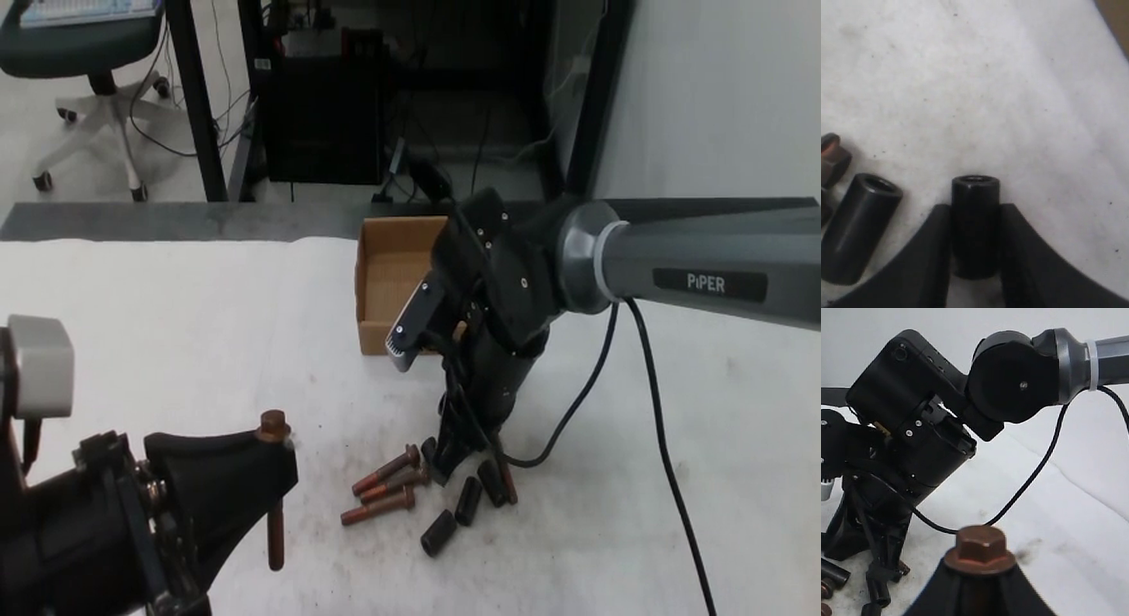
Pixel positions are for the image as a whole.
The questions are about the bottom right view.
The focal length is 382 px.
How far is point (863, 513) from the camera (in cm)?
33.8
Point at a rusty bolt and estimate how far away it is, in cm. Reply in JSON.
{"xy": [979, 548], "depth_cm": 10.3}
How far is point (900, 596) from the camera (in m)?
0.39
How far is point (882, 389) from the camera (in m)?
0.29
